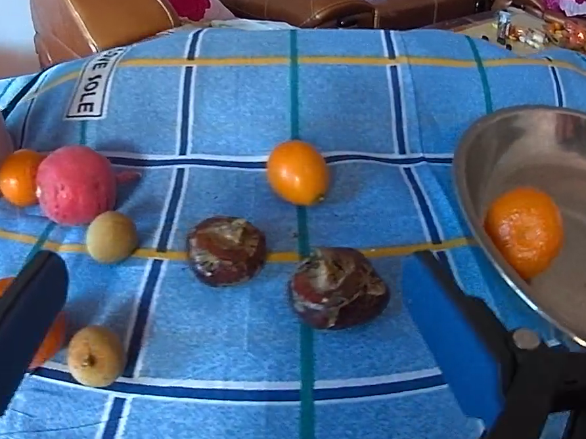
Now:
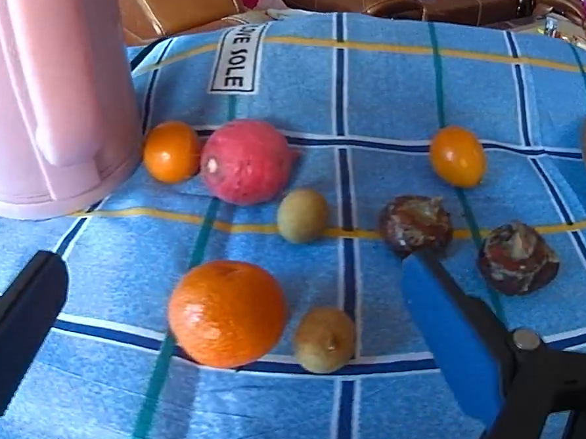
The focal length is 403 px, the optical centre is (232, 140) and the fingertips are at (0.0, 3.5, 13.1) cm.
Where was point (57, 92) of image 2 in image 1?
out of view
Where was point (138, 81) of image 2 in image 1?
[18, 110]
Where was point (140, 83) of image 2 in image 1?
[19, 112]
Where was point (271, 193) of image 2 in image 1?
[90, 215]
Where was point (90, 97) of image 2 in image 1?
out of view
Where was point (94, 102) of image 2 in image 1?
out of view
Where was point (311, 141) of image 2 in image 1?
[151, 162]
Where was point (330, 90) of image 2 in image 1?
[175, 110]
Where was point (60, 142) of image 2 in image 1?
out of view
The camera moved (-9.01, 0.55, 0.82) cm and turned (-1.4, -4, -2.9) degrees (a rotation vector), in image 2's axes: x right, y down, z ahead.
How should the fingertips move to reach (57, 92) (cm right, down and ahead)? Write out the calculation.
Match in image 1: out of view, so can't triangulate
Estimated depth ≈ 14.1 cm
Right of the camera ≈ -6.6 cm
Down from the camera ≈ -1.8 cm
Offset = (right, down, depth) - fingertips = (-6.6, -1.8, 14.1) - (0.0, 3.5, 13.1) = (-6.6, -5.3, 1.0) cm
Between the fingers? no
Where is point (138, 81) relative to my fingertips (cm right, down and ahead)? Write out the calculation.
Match in image 1: (18, 110)
Lens distortion: too large to triangulate
Estimated depth ≈ 34.1 cm
Right of the camera ≈ -8.1 cm
Down from the camera ≈ -5.1 cm
Offset = (right, down, depth) - fingertips = (-8.1, -5.1, 34.1) - (0.0, 3.5, 13.1) = (-8.1, -8.6, 21.0) cm
Between the fingers? no
